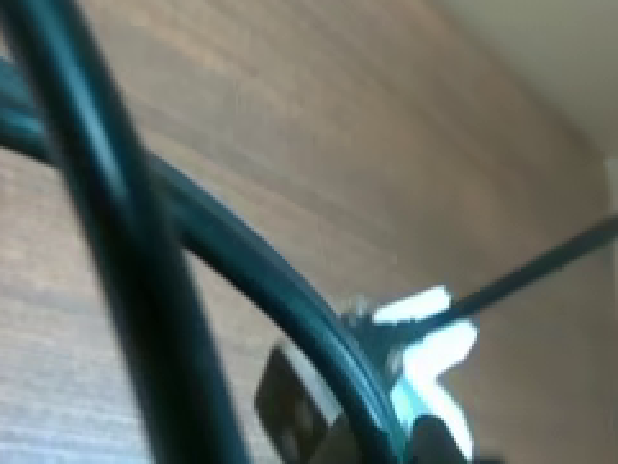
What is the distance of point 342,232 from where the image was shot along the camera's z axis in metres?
0.554

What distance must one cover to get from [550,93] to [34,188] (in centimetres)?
63.1

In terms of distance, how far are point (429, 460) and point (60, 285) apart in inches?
12.87

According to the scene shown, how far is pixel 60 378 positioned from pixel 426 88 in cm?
40.7

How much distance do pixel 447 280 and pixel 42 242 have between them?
357 mm

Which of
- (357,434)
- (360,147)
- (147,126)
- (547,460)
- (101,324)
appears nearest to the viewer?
(357,434)

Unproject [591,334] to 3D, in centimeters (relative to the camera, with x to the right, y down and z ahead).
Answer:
(30.4, 11.0, 88.0)

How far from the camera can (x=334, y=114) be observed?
57.0 centimetres

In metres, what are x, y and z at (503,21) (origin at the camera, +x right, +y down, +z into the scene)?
(0.181, -0.195, 0.746)

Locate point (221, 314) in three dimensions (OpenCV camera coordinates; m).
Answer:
(-0.045, 0.043, 0.457)

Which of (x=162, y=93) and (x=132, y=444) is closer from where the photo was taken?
(x=132, y=444)

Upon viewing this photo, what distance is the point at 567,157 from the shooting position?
913 millimetres

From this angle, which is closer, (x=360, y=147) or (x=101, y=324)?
(x=101, y=324)

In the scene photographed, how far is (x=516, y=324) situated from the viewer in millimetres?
741

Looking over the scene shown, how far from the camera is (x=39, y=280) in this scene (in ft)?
1.236

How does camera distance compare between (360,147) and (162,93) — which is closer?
(162,93)

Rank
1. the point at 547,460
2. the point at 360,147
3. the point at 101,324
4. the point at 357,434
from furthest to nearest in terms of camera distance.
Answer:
the point at 547,460
the point at 360,147
the point at 101,324
the point at 357,434

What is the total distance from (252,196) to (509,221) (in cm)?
34.6

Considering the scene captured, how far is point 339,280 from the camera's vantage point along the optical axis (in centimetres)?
54.3

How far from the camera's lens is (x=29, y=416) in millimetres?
364

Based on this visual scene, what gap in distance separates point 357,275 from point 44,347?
0.773ft

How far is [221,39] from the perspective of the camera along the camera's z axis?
491mm

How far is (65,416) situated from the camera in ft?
1.240
